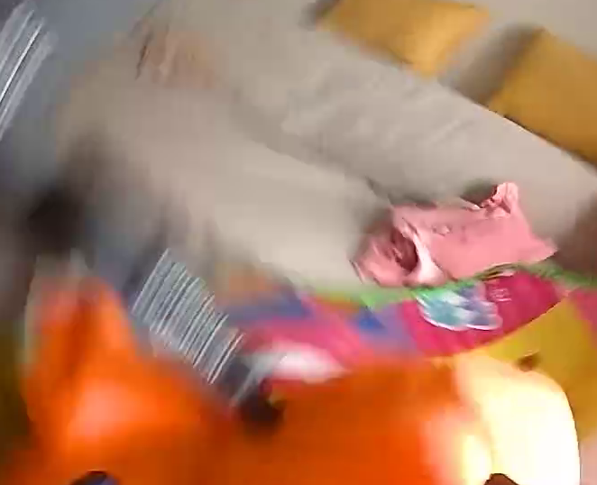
Question: What's farther from the viewpoint: pixel column 534, row 164 or pixel column 155, row 103?
Answer: pixel column 155, row 103

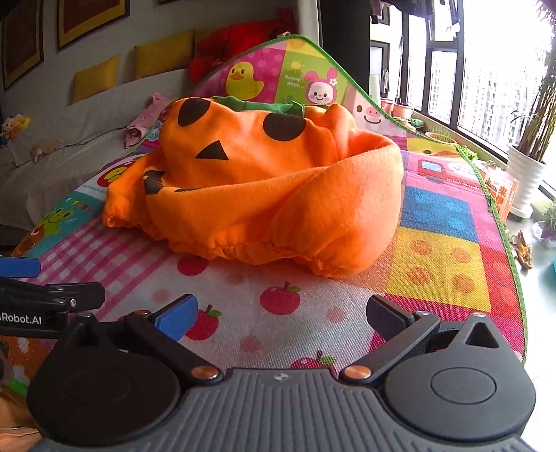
Question: What's farther from the viewpoint: pixel column 403, row 226 or pixel column 159, row 189?
Answer: pixel column 403, row 226

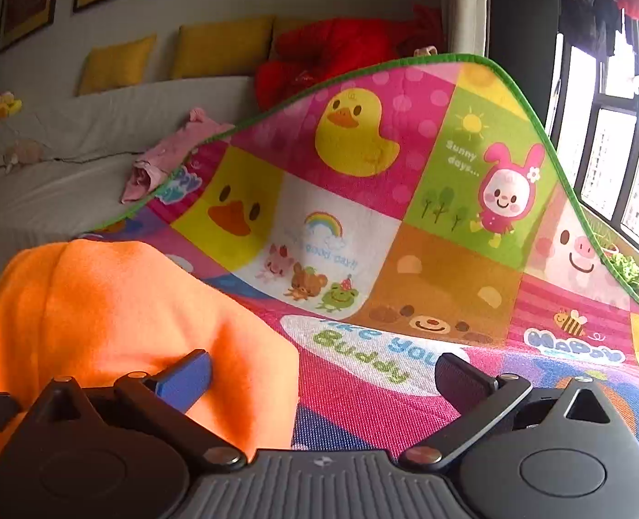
Question: What's farther from the viewpoint: pixel column 41, row 233 or pixel column 315, row 287?
Answer: pixel column 41, row 233

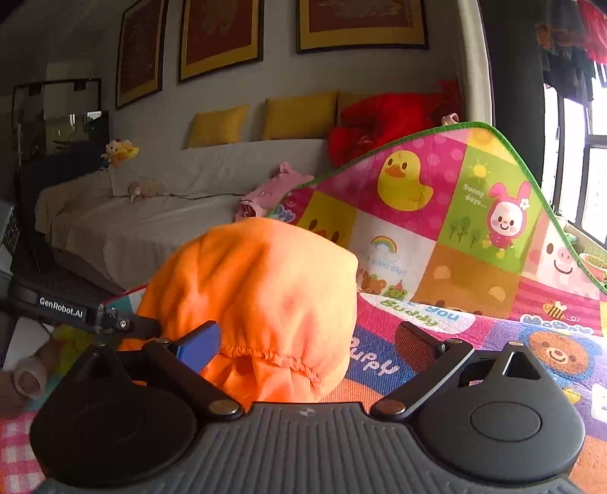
Question: What's farther from the viewpoint: pixel column 187, row 358 or pixel column 178, row 43?
Answer: pixel column 178, row 43

